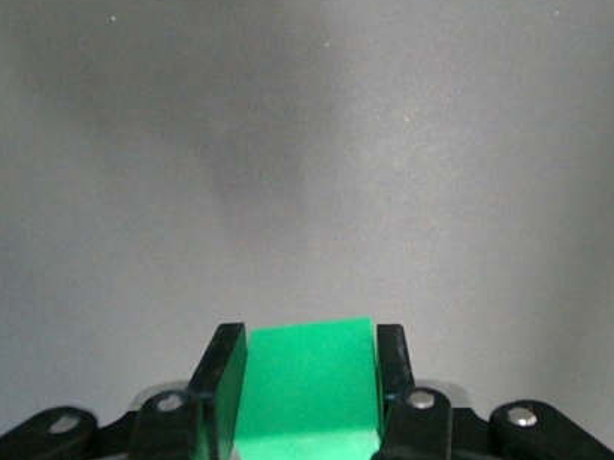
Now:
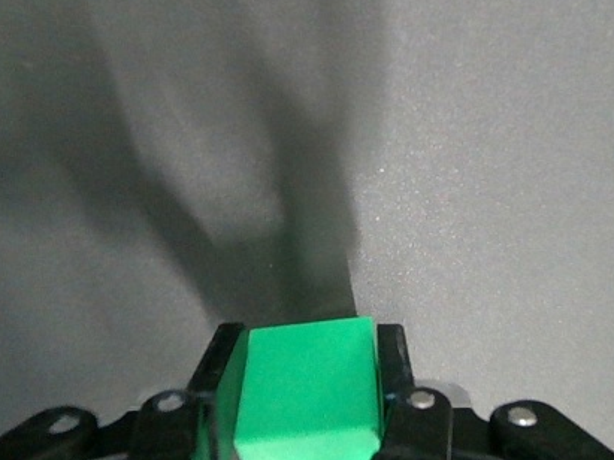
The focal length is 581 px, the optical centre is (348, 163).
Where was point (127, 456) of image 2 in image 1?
on the gripper
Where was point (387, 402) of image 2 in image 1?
on the gripper
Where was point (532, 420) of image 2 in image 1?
on the gripper
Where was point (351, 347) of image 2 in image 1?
moved
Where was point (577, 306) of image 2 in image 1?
hidden
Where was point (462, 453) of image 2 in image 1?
on the gripper
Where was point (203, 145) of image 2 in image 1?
hidden
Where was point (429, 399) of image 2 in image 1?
on the gripper
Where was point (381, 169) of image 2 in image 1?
hidden
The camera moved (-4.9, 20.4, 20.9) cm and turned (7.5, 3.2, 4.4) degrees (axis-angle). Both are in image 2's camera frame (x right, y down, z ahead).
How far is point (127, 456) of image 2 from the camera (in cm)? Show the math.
In image 1: it moves with the camera, so can't triangulate
Depth ≈ 9.3 cm
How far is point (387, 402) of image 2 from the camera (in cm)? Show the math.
In image 1: it moves with the camera, so can't triangulate
Depth ≈ 12.4 cm
